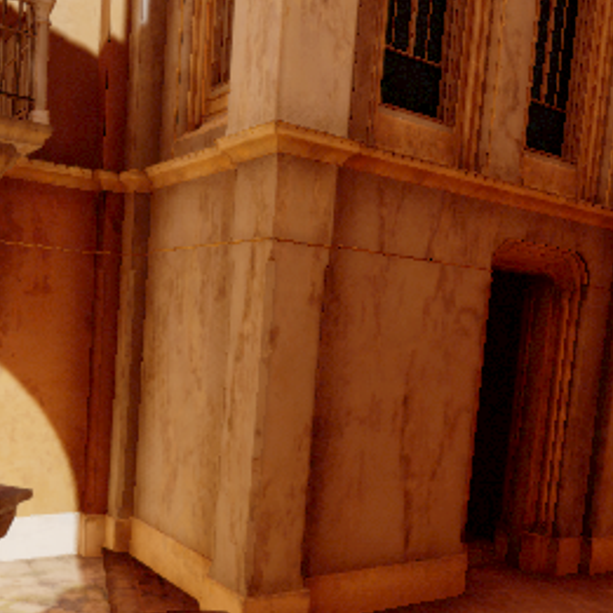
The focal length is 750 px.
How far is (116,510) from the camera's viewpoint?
883cm

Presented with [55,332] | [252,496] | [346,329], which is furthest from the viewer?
[55,332]

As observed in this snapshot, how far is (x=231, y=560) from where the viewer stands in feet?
22.1

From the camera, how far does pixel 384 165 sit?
756 centimetres

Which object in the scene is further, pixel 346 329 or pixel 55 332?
pixel 55 332

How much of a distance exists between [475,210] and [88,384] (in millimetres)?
4946

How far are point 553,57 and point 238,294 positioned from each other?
541 cm

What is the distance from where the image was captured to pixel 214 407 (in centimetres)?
759

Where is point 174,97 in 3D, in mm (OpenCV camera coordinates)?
(-1537, -2303, 8855)

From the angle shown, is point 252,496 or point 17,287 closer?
point 252,496

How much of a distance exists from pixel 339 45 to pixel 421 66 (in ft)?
5.99

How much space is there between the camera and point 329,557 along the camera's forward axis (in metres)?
7.33

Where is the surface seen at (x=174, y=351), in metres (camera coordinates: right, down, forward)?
(-1.50, 0.54, 8.35)

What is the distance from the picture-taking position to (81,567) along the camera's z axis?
8408 mm

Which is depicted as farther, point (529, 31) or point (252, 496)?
point (529, 31)

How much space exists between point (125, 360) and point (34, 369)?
108 centimetres

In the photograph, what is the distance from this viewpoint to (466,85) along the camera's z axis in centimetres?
859

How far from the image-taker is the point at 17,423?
336 inches

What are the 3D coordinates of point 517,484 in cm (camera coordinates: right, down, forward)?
(274, 240, 990)

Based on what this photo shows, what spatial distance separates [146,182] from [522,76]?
4324mm

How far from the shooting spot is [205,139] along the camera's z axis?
8.22m

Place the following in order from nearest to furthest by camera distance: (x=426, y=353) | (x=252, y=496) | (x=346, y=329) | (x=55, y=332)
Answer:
(x=252, y=496) → (x=346, y=329) → (x=426, y=353) → (x=55, y=332)

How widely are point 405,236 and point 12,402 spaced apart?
483 cm
